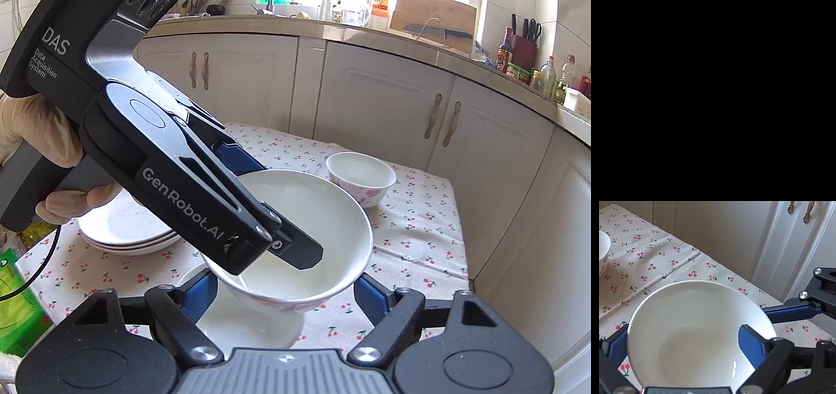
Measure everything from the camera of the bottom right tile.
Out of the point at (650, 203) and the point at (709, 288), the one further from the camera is the point at (650, 203).
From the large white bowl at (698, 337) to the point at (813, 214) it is 57.1 cm.
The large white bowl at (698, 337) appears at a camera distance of 16.8 cm.
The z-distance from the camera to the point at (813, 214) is 56.7 cm.
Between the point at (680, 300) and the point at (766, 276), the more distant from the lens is the point at (766, 276).
